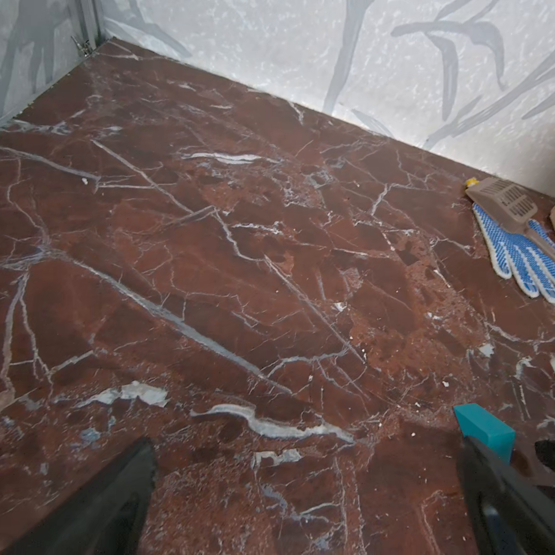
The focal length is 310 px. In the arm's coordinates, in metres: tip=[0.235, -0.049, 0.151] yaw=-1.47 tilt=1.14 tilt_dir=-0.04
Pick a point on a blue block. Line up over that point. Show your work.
Blue block: pixel (479, 424)
Where the gripper would land: (238, 498)
Error right in the picture ~ 0.197 m
Error up in the picture ~ 0.049 m
Picture right, in the arm's axes = (cos(yaw), sin(yaw)) = (cos(-1.47), sin(-1.47)) = (0.101, -0.995)
Picture up, in the arm's axes = (-sin(yaw), cos(yaw)) = (0.995, 0.101)
Move = error right * picture right + error up * picture up = 0.197 * (0.101, -0.995) + 0.049 * (0.995, 0.101) = (0.069, -0.191) m
New position = tip + move = (0.235, -0.049) + (0.069, -0.191) = (0.304, -0.240) m
Length of the move = sqrt(0.069**2 + (-0.191)**2) = 0.203 m
Lined up to begin with (within 0.02 m)? 0.203 >= 0.02, so no
